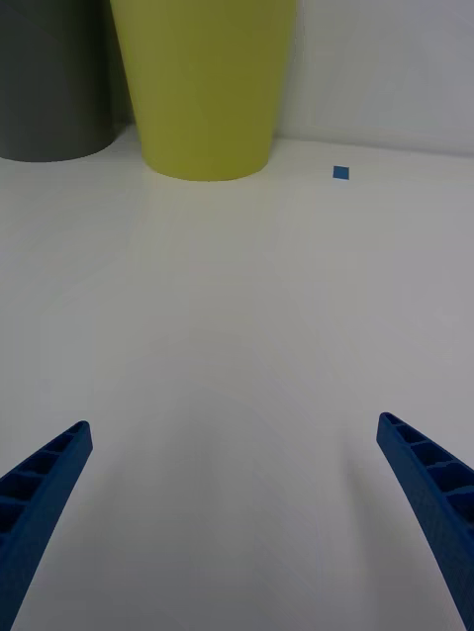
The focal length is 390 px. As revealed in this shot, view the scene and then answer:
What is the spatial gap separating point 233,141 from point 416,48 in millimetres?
266

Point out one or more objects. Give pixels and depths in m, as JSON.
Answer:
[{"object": "light green bin", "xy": [208, 82], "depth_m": 0.367}]

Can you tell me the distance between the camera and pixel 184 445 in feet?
0.654

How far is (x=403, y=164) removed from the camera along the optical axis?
0.510 meters

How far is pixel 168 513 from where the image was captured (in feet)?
0.571

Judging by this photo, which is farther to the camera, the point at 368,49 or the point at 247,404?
the point at 368,49

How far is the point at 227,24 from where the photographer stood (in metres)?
0.333

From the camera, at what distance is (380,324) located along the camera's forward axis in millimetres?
276

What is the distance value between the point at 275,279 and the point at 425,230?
17.8cm

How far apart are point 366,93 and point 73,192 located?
1.286 ft

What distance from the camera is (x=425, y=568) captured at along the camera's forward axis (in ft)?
0.535

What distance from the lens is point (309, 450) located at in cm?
20.1

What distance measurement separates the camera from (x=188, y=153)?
41.7 centimetres

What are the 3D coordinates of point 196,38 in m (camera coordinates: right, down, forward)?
(-0.036, -0.244, 0.338)

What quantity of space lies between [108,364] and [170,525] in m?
0.104

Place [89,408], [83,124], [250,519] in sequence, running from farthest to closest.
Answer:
1. [83,124]
2. [89,408]
3. [250,519]

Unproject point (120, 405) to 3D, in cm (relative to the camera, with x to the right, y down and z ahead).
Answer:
(-6.5, 5.0, 21.5)

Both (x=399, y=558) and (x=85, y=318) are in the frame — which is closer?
(x=399, y=558)
